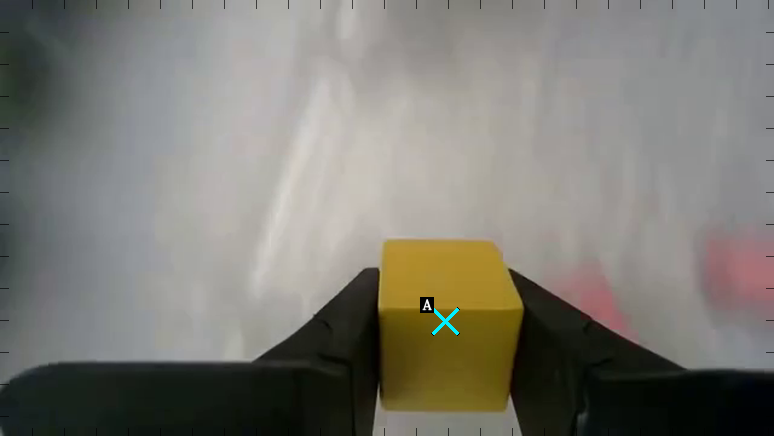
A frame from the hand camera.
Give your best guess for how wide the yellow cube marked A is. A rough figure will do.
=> 29 mm.
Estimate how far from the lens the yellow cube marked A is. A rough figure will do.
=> 79 mm.
